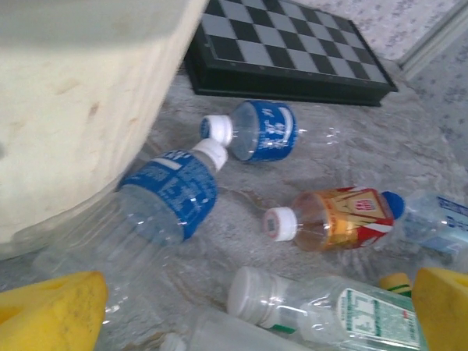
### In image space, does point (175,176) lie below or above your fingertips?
Above.

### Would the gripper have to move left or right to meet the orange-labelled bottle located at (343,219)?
Right.

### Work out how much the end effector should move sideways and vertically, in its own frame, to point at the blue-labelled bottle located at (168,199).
Left 6.0 cm, down 3.4 cm.

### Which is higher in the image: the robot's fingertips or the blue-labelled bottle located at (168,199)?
The blue-labelled bottle located at (168,199).

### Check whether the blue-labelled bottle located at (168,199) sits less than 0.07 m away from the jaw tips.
No.

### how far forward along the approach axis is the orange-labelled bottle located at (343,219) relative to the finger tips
16.6 cm.

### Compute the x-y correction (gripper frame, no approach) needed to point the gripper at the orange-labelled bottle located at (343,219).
Right 7.9 cm, down 8.8 cm.

